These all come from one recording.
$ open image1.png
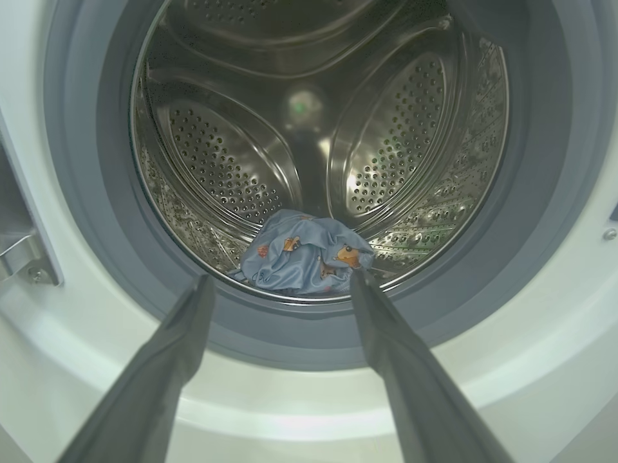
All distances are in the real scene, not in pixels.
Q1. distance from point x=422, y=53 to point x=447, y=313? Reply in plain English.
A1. My estimate is 35.5 centimetres.

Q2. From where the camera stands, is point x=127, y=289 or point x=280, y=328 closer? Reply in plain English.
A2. Point x=127, y=289 is nearer.

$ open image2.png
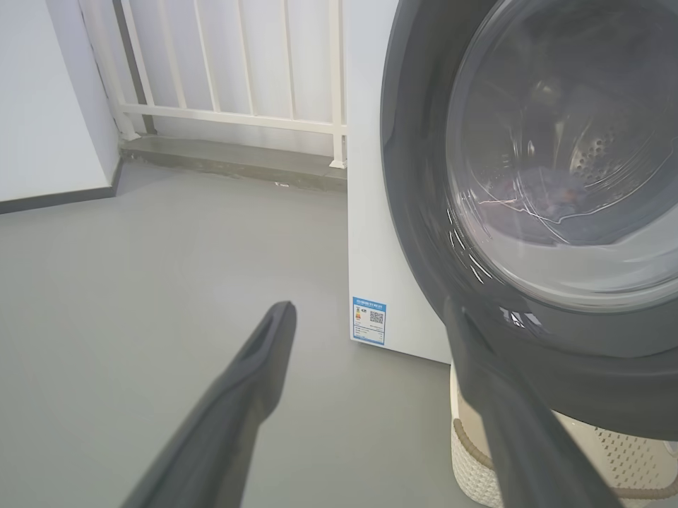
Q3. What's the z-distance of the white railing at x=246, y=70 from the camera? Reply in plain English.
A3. About 129.9 centimetres.

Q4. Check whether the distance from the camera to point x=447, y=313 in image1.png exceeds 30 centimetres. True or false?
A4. False.

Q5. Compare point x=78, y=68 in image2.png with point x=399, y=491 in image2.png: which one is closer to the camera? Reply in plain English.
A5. Should be point x=399, y=491 in image2.png.

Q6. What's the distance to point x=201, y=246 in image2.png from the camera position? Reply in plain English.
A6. Its depth is about 107.4 centimetres.

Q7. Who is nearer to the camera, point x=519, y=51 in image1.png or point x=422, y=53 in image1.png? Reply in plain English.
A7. It's point x=519, y=51 in image1.png.

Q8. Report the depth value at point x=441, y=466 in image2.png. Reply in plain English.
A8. 48.6 centimetres from the camera.

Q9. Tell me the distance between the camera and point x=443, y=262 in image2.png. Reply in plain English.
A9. The depth is 48.9 centimetres.

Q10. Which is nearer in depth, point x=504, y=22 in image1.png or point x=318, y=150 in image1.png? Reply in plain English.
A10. It's point x=504, y=22 in image1.png.

